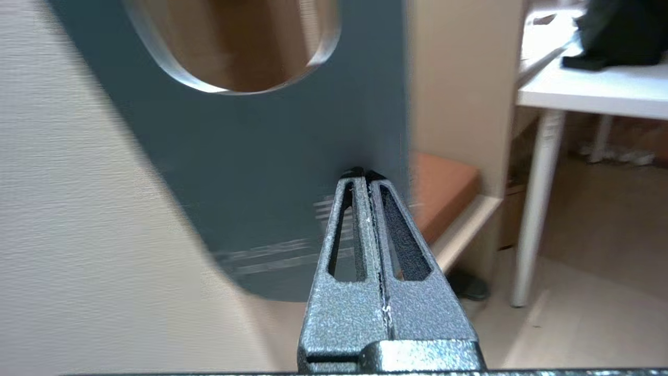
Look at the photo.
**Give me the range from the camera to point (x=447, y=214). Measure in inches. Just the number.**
32

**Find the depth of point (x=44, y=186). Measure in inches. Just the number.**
5

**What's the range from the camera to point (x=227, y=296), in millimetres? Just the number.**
196

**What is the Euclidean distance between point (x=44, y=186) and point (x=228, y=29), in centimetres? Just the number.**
9

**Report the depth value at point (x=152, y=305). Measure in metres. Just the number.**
0.16

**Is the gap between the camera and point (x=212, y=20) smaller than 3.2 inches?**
no

